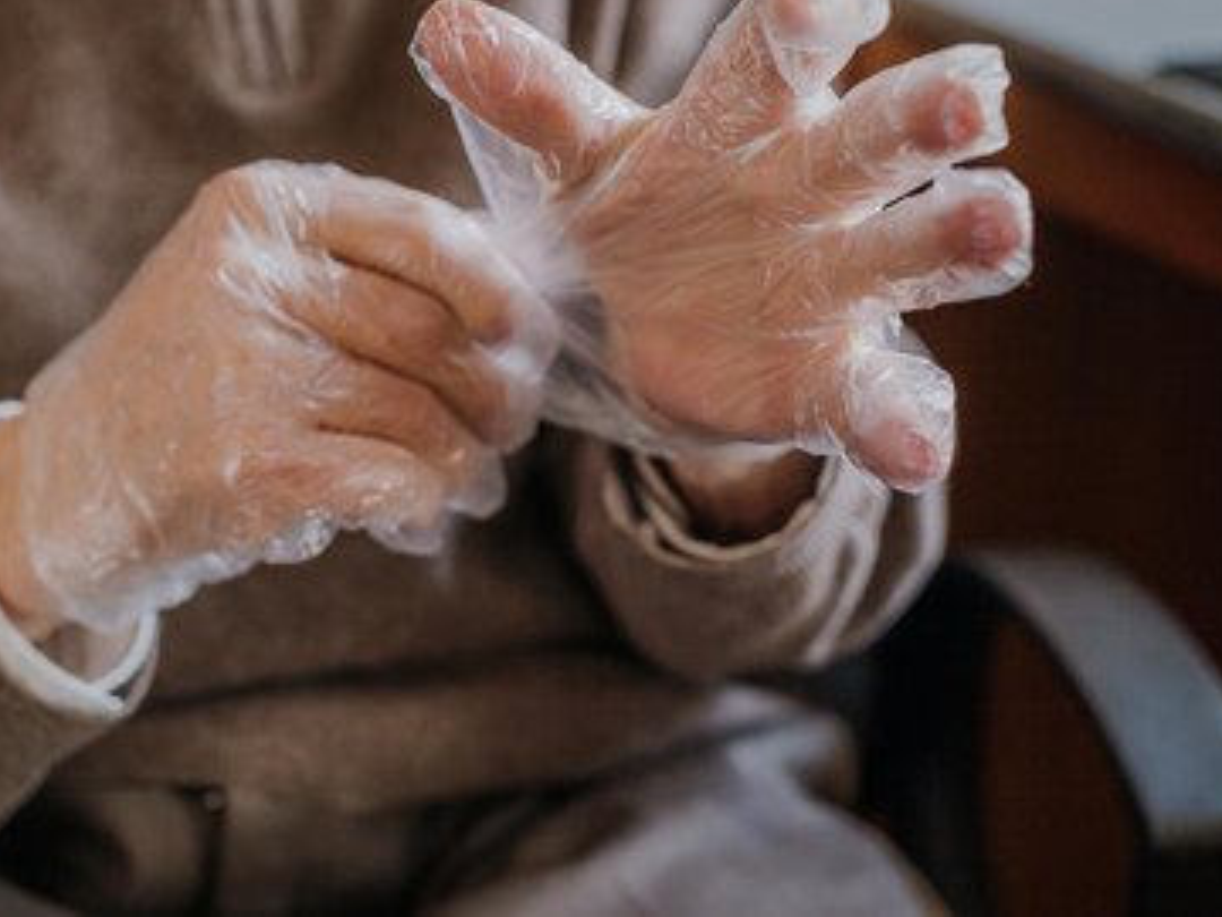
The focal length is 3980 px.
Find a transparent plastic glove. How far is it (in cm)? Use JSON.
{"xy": [748, 222], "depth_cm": 119.8}
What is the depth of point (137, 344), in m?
1.282
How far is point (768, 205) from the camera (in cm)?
118.7
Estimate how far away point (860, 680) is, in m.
1.600
